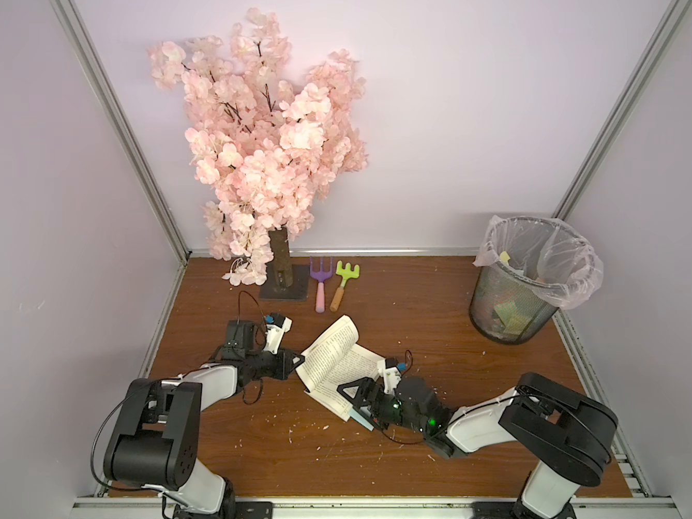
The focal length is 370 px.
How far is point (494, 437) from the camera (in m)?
0.579
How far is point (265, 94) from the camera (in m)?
0.805
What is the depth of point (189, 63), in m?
0.685
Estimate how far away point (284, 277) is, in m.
1.108
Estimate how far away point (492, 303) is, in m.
0.935
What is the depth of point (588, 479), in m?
0.456
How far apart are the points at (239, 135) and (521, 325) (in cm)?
79.1
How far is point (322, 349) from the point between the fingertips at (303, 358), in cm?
5.3
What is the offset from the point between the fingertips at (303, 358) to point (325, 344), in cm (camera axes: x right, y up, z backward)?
5.4, 3.4, -0.4
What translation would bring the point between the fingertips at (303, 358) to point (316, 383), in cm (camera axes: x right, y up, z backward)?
3.2, -5.4, 2.3
